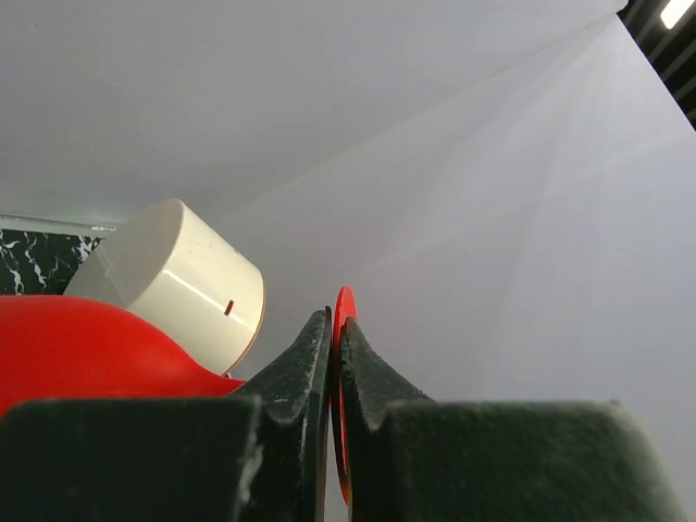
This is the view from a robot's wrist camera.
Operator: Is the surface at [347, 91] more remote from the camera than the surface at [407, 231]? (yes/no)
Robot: no
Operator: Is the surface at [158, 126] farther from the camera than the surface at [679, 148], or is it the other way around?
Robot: surface at [679, 148]
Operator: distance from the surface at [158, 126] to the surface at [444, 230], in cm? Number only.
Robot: 51.2
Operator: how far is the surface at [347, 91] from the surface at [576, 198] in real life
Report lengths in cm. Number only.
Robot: 42.7
